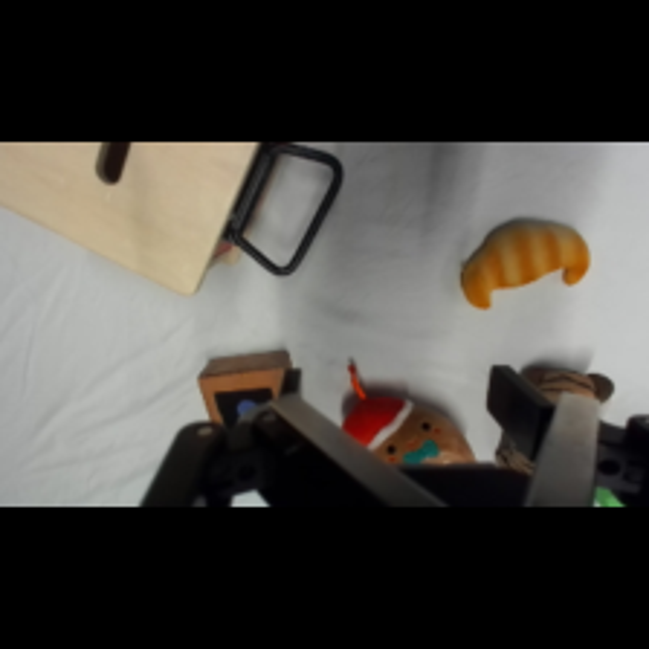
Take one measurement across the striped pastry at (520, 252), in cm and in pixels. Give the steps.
Physical span ~ 5.4 cm
Endpoints: (512, 224), (529, 282)
Span in pixels = sqrt((529 - 512)**2 + (282 - 224)**2) = 60 px
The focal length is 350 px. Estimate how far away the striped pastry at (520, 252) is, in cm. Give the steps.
Distance = focal length * physical span / span in pixels = 350 * 5.4 / 60 = 31.5 cm
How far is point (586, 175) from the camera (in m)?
0.301
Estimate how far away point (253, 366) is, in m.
0.351
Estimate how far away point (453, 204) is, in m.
0.316
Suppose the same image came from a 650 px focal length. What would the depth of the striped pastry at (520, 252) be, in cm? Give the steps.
Distance = focal length * physical span / span in pixels = 650 * 5.4 / 60 = 58.5 cm
